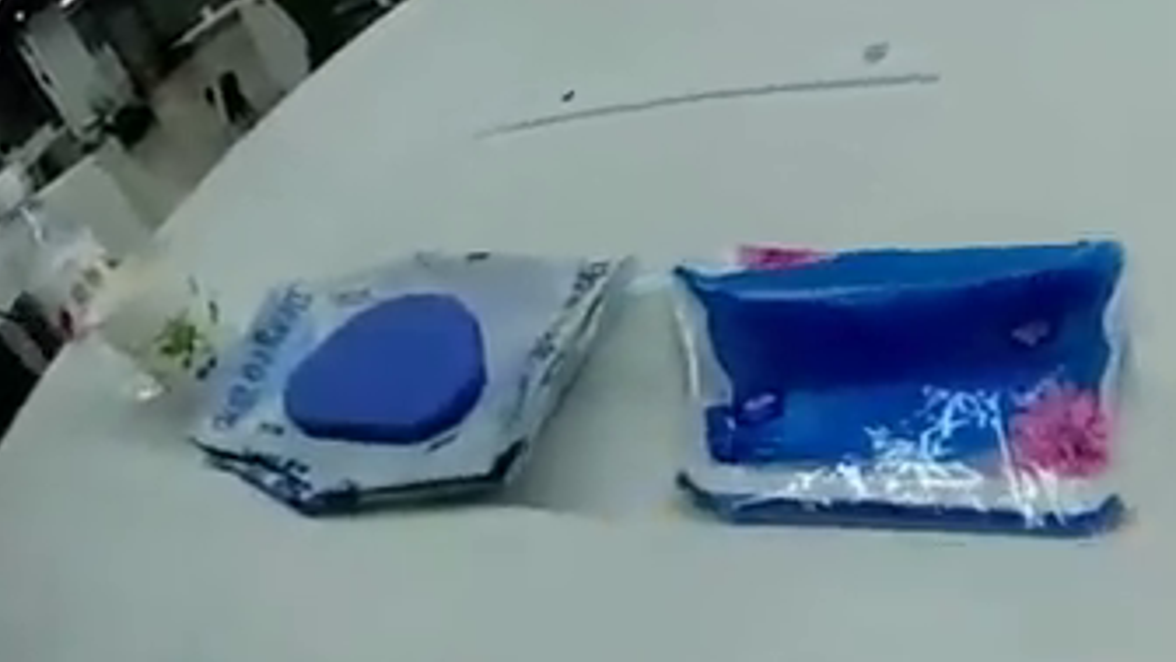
The blue lid is at a depth of 28.0cm.
The width of the blue bag is 7.6cm.
The camera depth at the blue bag is 20.9cm.
